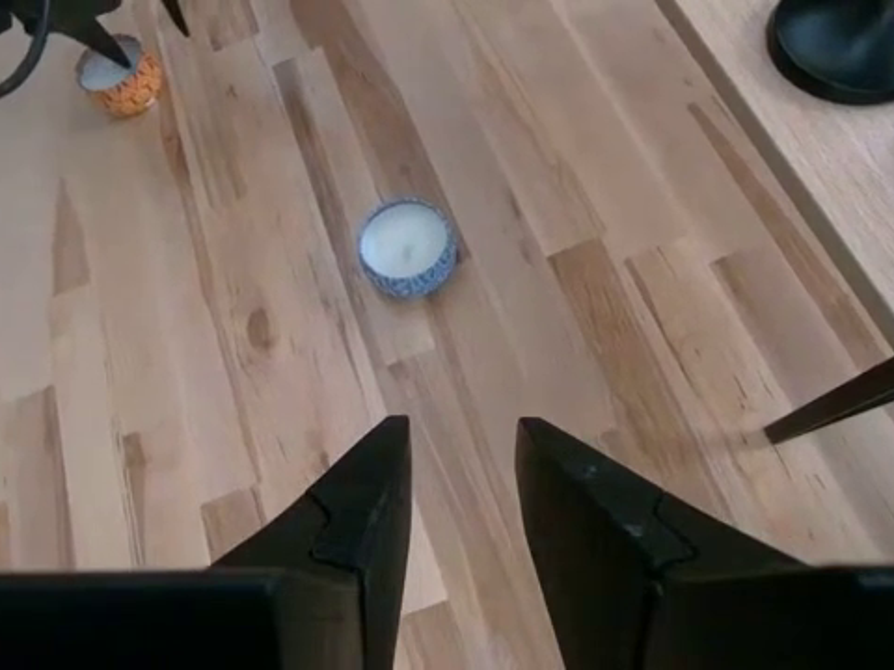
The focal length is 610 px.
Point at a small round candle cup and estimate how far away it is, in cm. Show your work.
Location: (406, 239)
Endpoints: (358, 249), (455, 249)
Size in pixels = 455 - 358 = 97 px
Real size ≈ 6.2 cm
Distance from the camera = focal length × real size / size in pixels = 610 × 6.2 / 97 = 39.0 cm
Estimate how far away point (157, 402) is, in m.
0.412
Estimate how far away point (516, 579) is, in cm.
33.9
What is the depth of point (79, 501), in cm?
39.8
